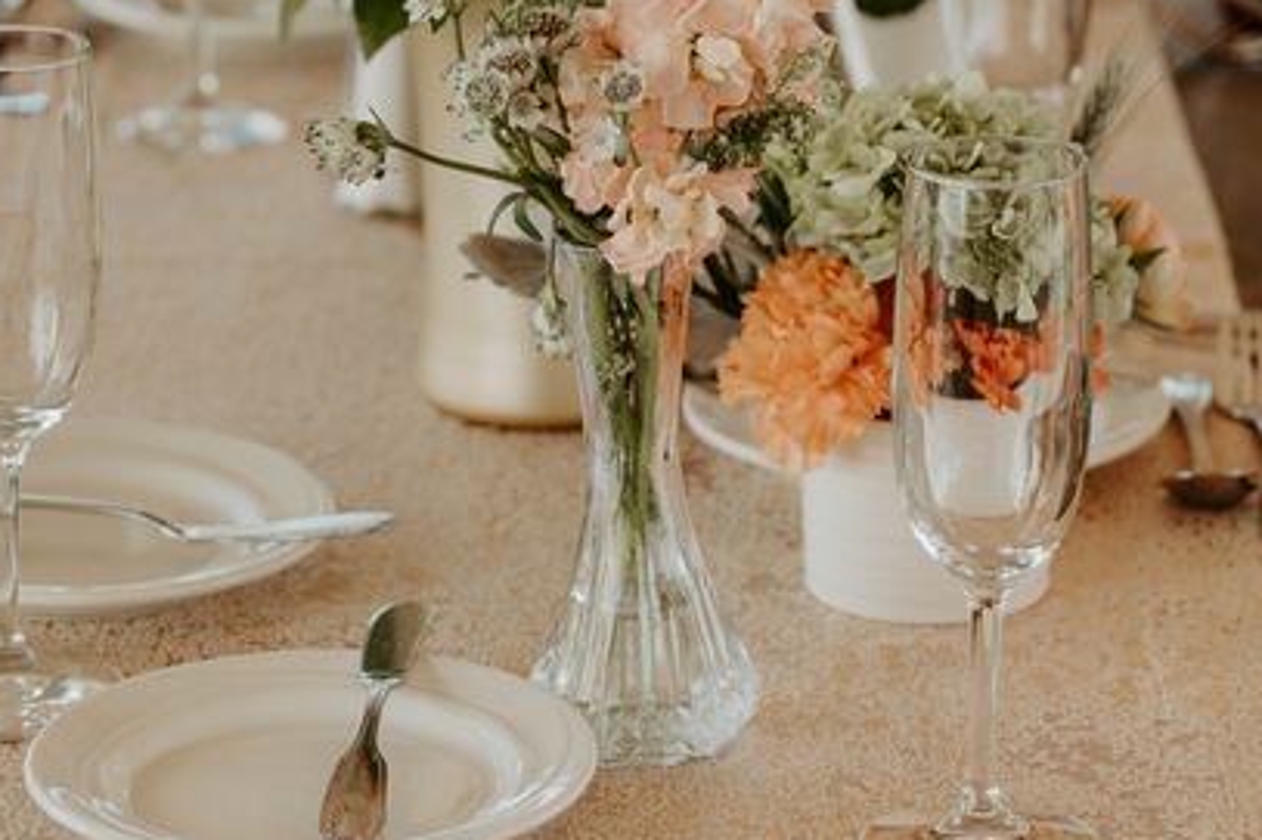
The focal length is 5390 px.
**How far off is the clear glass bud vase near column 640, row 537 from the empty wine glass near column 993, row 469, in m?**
about 0.175 m

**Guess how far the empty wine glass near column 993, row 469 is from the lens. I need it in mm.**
about 1450 mm

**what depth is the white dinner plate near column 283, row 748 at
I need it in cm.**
about 155.8 cm

